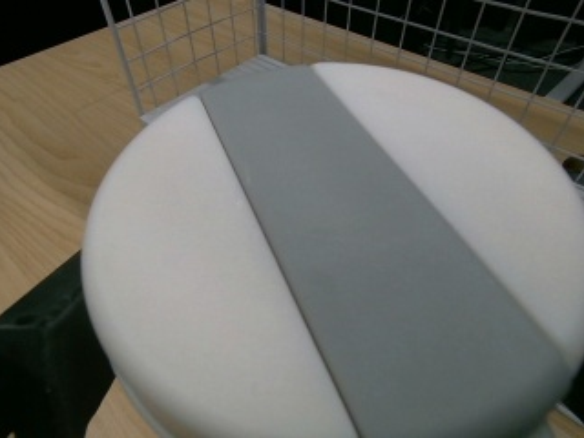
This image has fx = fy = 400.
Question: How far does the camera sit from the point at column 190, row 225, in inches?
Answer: About 2.7 in

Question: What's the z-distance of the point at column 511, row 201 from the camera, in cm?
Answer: About 7.1 cm

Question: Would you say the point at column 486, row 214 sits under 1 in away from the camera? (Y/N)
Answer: N

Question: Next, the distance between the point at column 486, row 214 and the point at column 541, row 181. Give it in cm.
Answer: About 1.4 cm

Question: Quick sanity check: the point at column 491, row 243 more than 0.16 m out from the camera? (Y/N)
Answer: N

